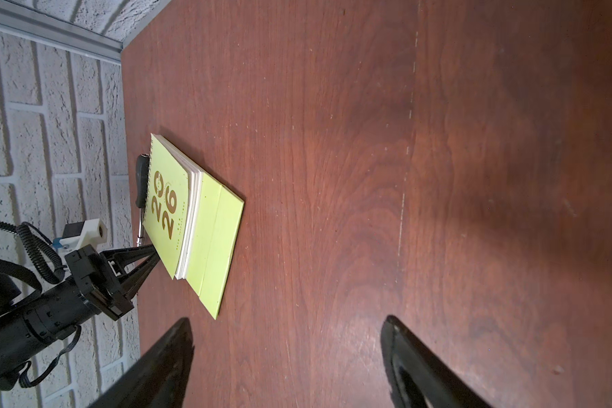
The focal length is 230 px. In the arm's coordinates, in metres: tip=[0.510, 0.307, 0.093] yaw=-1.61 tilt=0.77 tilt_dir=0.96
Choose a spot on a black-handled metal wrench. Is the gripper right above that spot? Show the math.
Black-handled metal wrench: at (142, 180)
Where the gripper would land: (363, 273)
Error right in the image ~ -0.366 m
Error up in the image ~ 0.059 m
Image right, in the arm's axes = (cos(yaw), sin(yaw)) = (cos(-1.61), sin(-1.61)) = (-0.039, -0.999)
Image up, in the arm's axes = (-sin(yaw), cos(yaw)) = (0.999, -0.039)
Move = error right * image right + error up * image up = -0.366 * (-0.039, -0.999) + 0.059 * (0.999, -0.039) = (0.073, 0.363) m
Target = tip + move = (0.510, 0.307) + (0.073, 0.363) = (0.583, 0.670) m
Distance to move = sqrt(0.073**2 + 0.363**2) = 0.370 m
Lined up (within 0.02 m)? 0.370 >= 0.02, so no
